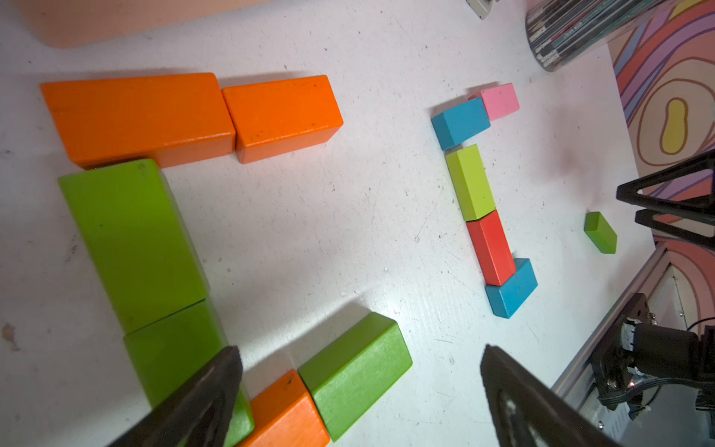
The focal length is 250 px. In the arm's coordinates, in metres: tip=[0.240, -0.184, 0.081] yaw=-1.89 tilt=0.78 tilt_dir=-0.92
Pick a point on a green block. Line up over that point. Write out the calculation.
Green block: at (355, 371)
Spot straight below the gripper: (305, 323)
Gap right in the image ≈ 0.019 m
Gap up in the image ≈ -0.020 m
Image right, in the arm's axes = (cos(yaw), sin(yaw)) = (cos(-1.89), sin(-1.89)) = (-0.314, -0.949)
Image up, in the arm's axes = (-sin(yaw), cos(yaw)) = (0.949, -0.314)
Move = gap right · image right + gap up · image up = 0.019 · (-0.314, -0.949) + (-0.020) · (0.949, -0.314) = (-0.025, -0.012) m
Goal = tip + move = (0.240, -0.184) + (-0.025, -0.012) = (0.215, -0.196) m
Length of the move = √((-0.025)² + (-0.012)²) = 0.028 m
Lined up already (within 0.02 m)? 0.028 ≥ 0.02, so no
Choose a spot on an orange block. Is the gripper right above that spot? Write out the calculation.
Orange block: at (286, 414)
Spot straight below the gripper: (305, 323)
Gap right in the image ≈ -0.017 m
Gap up in the image ≈ -0.031 m
Image right, in the arm's axes = (cos(yaw), sin(yaw)) = (cos(-1.89), sin(-1.89)) = (-0.314, -0.949)
Image up, in the arm's axes = (-sin(yaw), cos(yaw)) = (0.949, -0.314)
Move = gap right · image right + gap up · image up = -0.017 · (-0.314, -0.949) + (-0.031) · (0.949, -0.314) = (-0.024, 0.026) m
Goal = tip + move = (0.240, -0.184) + (-0.024, 0.026) = (0.216, -0.158) m
Length of the move = √((-0.024)² + 0.026²) = 0.035 m
Lined up (within 0.02 m)? 0.035 ≥ 0.02, so no
